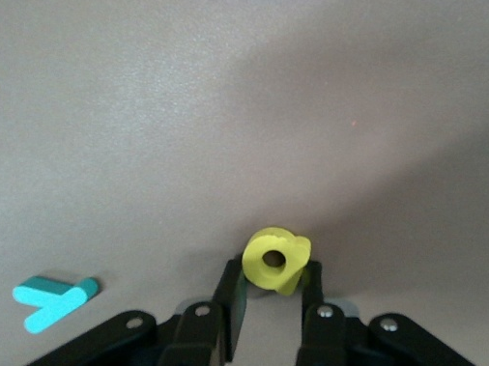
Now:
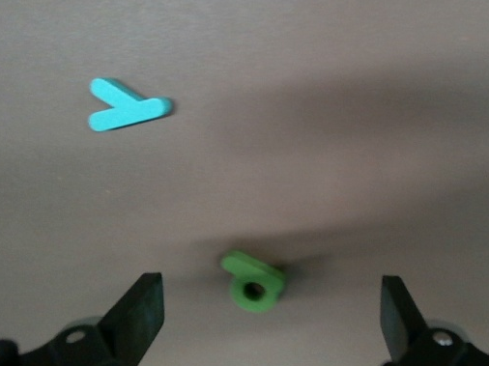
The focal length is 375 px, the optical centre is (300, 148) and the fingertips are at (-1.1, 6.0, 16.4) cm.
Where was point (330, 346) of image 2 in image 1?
out of view
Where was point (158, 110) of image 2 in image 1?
[82, 297]
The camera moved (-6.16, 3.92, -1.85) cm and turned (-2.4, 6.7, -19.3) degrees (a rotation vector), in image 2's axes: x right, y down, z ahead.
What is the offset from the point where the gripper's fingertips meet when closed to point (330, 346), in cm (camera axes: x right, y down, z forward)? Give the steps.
Same point in image 1: out of view, so can't triangulate
Estimated depth ~ 20.0 cm
Right of the camera = (x - centre x) * depth / focal length = (330 - 300) * 20.0 / 375 = 1.6 cm
Down from the camera = (y - centre y) * depth / focal length = (346 - 148) * 20.0 / 375 = 10.6 cm
Offset = (right, down, depth) - fingertips = (1.6, 10.6, 20.0) - (-1.1, 6.0, 16.4) = (2.7, 4.6, 3.6) cm
Between the fingers? no
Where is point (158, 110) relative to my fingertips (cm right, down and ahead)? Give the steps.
Same point in image 1: (82, 297)
Lens distortion: small
Corrected for the turn = (82, 297) rotated by (2.4, -6.7, 19.3) degrees = (-16, 198)
Shift in x = -16 - 158 = -174 px
Pixels from centre = -16 - 300 = -316 px
Depth = (focal length * move right - pixels from centre * move ahead) / shift = (375 * (-6.16) - (-316) * (-1.85)) / (-174) = (-2310 - 584.6) / (-174) = -2894.6 / (-174) = 16.6 cm
Right of the camera = (x - centre x) * depth / focal length = (158 - 300) * 16.6 / 375 = -6.3 cm
Down from the camera = (y - centre y) * depth / focal length = (110 - 148) * 16.6 / 375 = -1.7 cm
Offset = (right, down, depth) - fingertips = (-6.3, -1.7, 16.6) - (-1.1, 6.0, 16.4) = (-5.2, -7.7, 0.2) cm
Between the fingers? no
